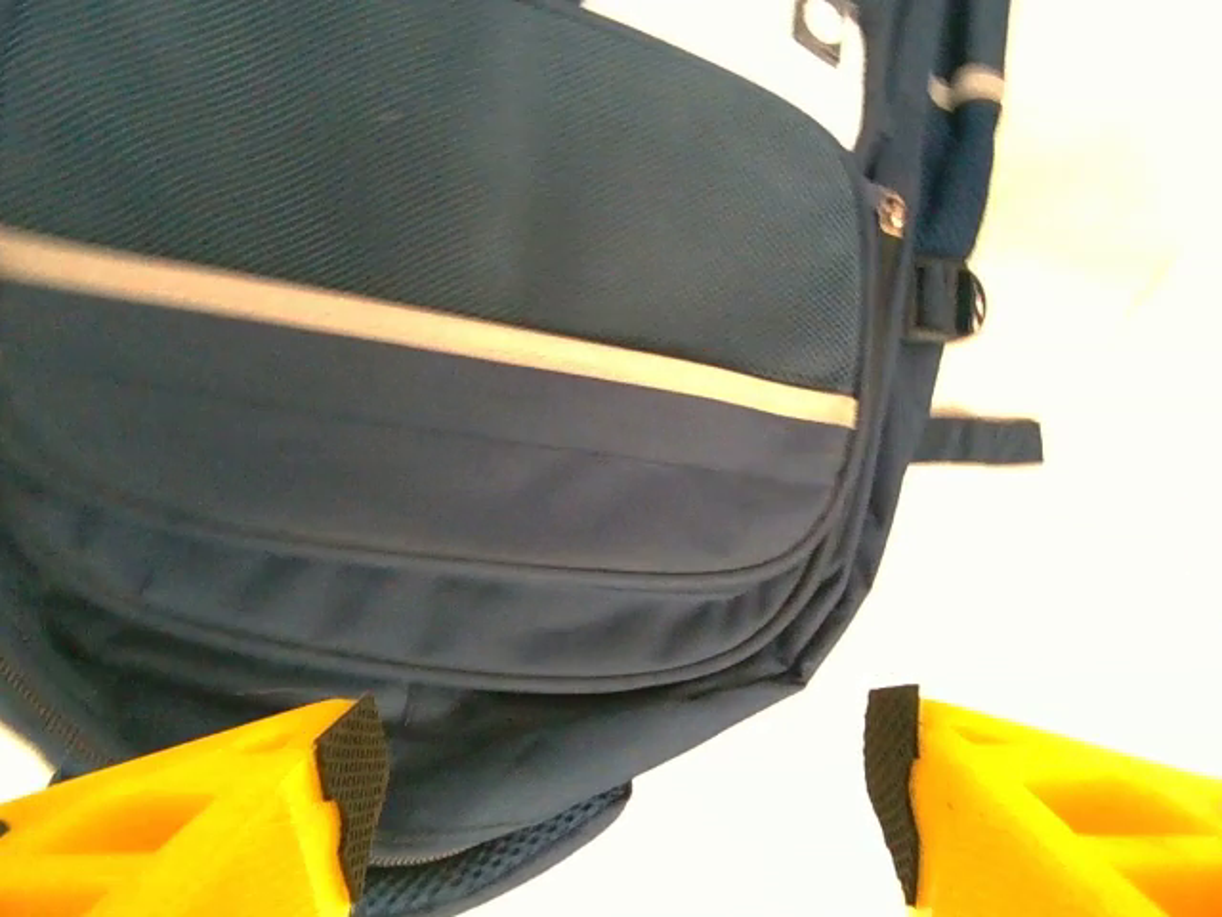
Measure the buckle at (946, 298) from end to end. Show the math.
True size ≈ 3.2 cm
Edge pixels: (946, 260), (946, 342)
Size in pixels = 342 - 260 = 82 px
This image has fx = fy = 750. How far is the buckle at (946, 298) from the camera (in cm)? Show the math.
Depth = focal length × true size / size in pixels = 750 × 3.2 / 82 = 29.3 cm
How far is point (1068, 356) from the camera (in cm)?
40.4
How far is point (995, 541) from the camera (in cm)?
36.4
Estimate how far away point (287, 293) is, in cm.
17.7
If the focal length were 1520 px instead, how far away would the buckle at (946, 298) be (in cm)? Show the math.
Depth = focal length × true size / size in pixels = 1520 × 3.2 / 82 = 59.3 cm
